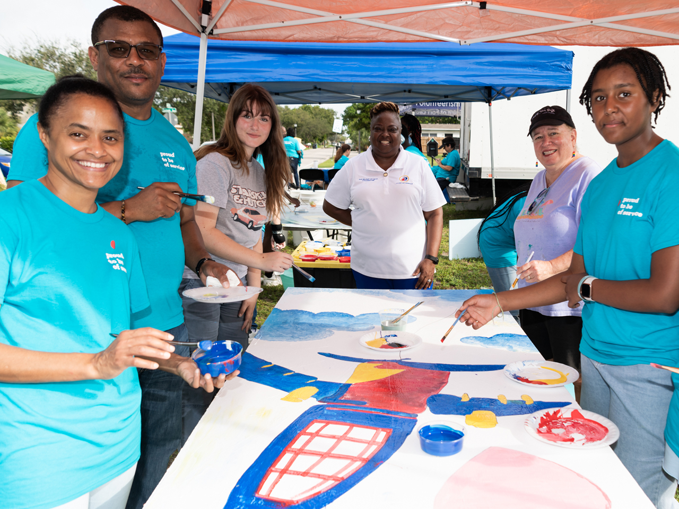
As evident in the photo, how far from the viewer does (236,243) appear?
230 centimetres

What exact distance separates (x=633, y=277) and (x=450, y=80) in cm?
346

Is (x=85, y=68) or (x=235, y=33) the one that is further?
(x=85, y=68)

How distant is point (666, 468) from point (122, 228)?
5.84 feet

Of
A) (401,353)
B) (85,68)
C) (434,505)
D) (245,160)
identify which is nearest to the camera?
(434,505)

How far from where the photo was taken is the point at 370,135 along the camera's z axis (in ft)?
10.2

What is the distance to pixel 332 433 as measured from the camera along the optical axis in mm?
1267

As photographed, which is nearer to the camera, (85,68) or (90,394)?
(90,394)

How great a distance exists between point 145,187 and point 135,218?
128 millimetres

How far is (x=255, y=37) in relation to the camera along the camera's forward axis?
12.0 feet

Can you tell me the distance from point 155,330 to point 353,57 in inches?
154

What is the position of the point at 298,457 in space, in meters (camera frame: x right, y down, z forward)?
(-0.10, 0.51, 1.17)

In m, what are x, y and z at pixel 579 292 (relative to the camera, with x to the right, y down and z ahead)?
(0.83, 0.13, 1.61)

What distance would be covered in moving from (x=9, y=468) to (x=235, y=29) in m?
3.15

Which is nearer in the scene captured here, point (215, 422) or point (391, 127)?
point (215, 422)

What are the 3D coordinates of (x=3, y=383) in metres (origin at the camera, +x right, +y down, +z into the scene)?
(-0.77, 0.30, 1.07)

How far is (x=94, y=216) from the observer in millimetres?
1266

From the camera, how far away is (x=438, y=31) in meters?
3.67

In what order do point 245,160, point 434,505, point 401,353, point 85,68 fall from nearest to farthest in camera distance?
point 434,505
point 401,353
point 245,160
point 85,68

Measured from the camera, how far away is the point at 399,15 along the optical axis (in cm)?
340

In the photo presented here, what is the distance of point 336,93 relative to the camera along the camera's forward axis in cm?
597

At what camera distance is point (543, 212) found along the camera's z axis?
7.82 feet

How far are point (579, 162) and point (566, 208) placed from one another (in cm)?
28
